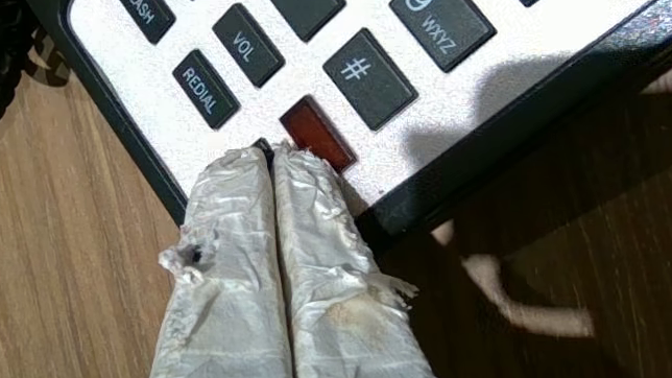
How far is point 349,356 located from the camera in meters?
0.083

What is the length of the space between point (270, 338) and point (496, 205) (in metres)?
0.082

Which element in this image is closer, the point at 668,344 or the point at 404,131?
the point at 404,131

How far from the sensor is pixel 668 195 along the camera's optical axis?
0.475 feet

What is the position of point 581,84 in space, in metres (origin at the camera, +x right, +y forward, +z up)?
(0.035, 0.108, 0.015)

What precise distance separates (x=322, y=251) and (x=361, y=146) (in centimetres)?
2.9

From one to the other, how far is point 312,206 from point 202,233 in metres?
0.018

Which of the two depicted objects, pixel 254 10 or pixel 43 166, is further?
pixel 43 166

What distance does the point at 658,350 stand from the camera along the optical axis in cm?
14.7

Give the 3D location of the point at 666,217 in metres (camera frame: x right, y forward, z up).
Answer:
(0.063, 0.145, -0.006)

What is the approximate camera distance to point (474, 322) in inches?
6.13

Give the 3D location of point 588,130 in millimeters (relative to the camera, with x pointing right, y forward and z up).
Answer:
(50, 147, 12)

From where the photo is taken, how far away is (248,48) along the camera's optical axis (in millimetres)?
125

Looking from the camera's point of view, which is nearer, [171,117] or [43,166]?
[171,117]

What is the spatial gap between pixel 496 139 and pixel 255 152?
39 mm

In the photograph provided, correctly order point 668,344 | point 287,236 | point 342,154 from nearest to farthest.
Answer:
point 287,236, point 342,154, point 668,344

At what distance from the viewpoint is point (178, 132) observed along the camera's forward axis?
0.445ft

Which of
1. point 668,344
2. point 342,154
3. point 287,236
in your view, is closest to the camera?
point 287,236

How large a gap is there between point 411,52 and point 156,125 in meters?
0.055

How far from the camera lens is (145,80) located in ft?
0.449

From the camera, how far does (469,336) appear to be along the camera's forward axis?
156 millimetres

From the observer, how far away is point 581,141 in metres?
0.147

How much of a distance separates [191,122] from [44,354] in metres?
0.101
